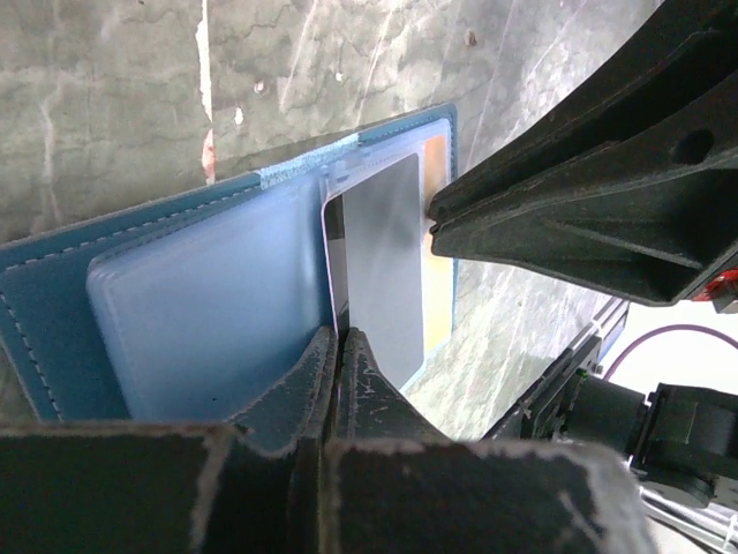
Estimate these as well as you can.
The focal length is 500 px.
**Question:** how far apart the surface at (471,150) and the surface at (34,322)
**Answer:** 17.1cm

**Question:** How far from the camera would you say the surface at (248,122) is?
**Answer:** 11.8cm

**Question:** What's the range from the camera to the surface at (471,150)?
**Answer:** 21.0cm

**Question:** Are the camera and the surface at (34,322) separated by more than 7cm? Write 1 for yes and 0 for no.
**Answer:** 1

